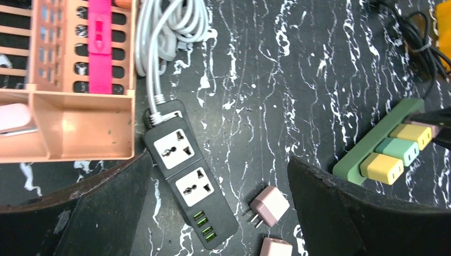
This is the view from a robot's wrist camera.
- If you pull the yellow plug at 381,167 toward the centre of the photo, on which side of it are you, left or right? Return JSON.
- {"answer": "left"}
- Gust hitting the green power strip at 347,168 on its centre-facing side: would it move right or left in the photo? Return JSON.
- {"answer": "right"}
